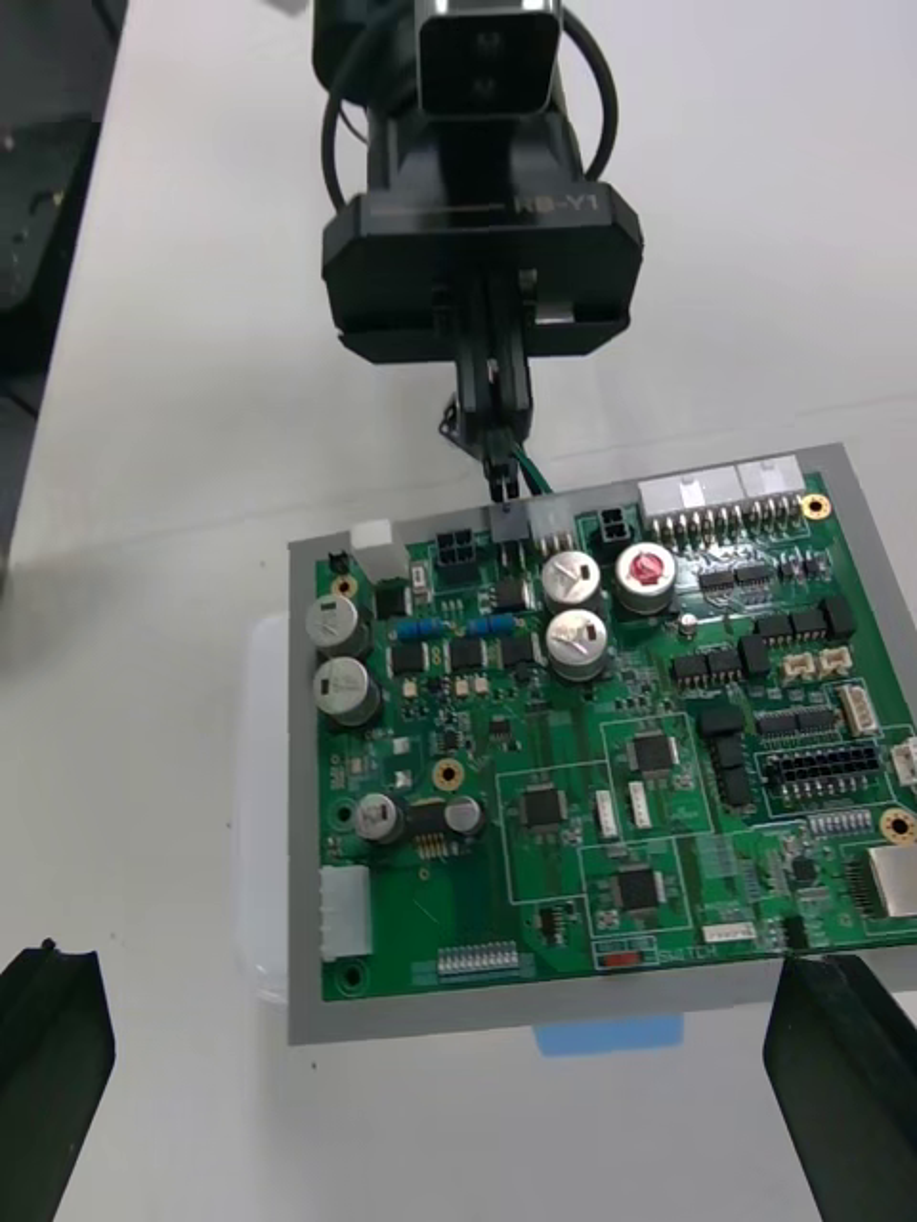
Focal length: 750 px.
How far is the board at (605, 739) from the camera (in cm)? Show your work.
Physical size ≈ 13.8 cm
Opposite edges: (581, 515), (630, 970)
Apparent size = sqrt((630 - 581)^2 + (970 - 515)^2) = 458 px
Depth = focal length * physical size / apparent size = 750 * 13.8 / 458 = 22.6 cm
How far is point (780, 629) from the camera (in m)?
0.219
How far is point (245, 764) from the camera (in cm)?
28.1
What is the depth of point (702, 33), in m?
0.602
